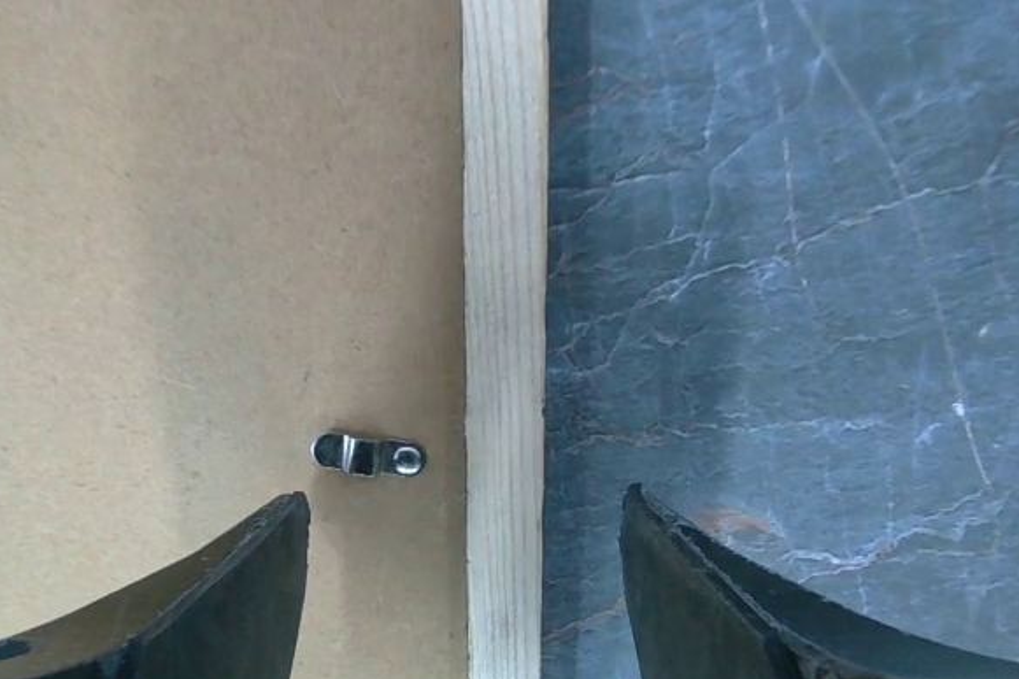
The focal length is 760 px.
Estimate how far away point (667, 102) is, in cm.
14.6
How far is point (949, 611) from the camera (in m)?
0.171
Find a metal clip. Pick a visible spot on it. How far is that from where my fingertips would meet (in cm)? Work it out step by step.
Where the fingertips would meet: at (463, 509), depth ~ 15.0 cm
Metal clip: at (363, 457), depth ~ 16.2 cm
Ahead = object depth - fingertip depth = 16.2 - 15.0 = 1.2 cm
Right of the fingertips ~ -2.1 cm
Down from the fingertips ~ -1.0 cm
Straight-line distance = sqrt(ahead**2 + right**2 + down**2) = sqrt(1.2**2 + (-2.1)**2 + (-1.0)**2) = 2.6 cm
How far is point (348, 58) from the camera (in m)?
0.146
